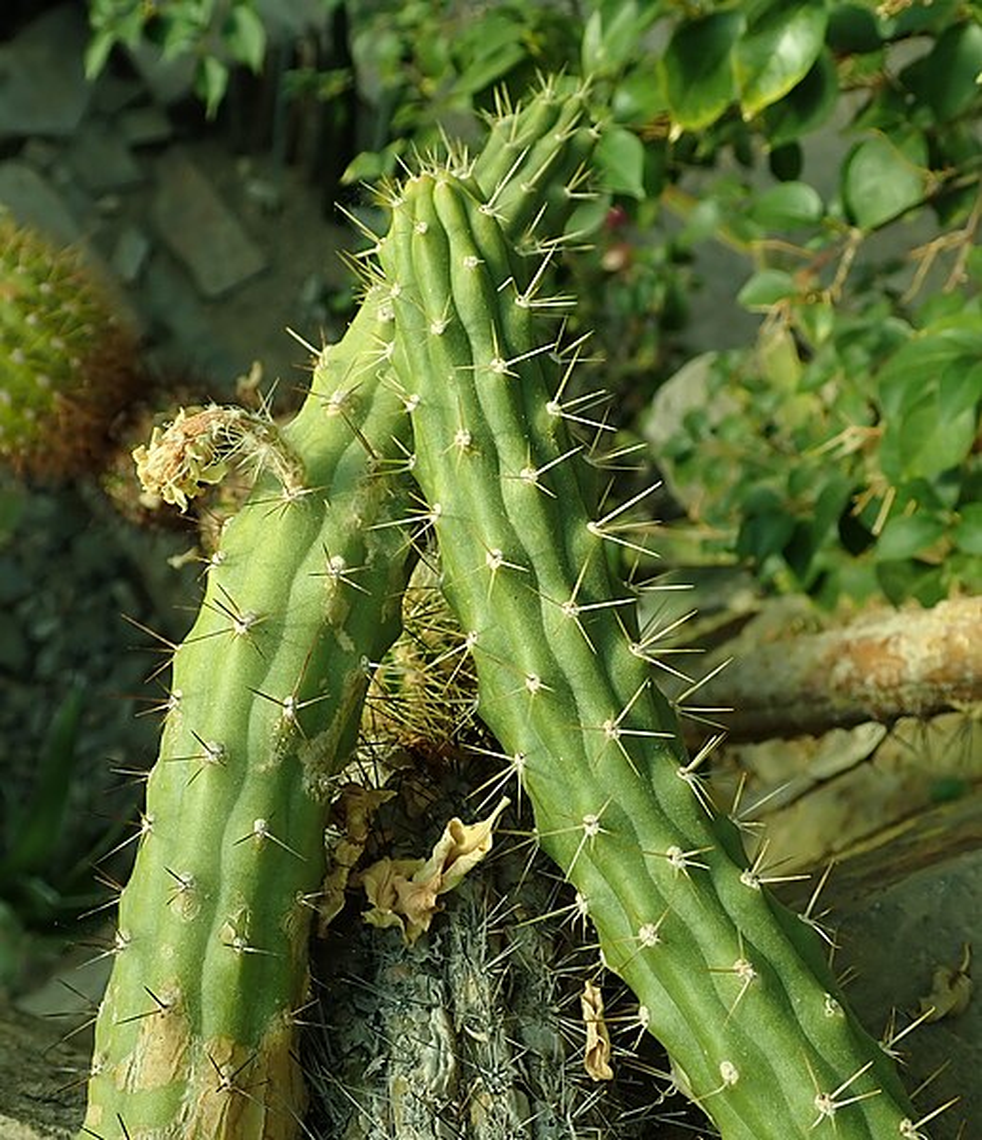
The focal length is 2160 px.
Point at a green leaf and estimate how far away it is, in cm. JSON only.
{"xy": [701, 69], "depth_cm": 80.1}
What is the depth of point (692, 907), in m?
0.644
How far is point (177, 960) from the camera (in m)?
0.640
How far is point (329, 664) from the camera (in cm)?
66.2
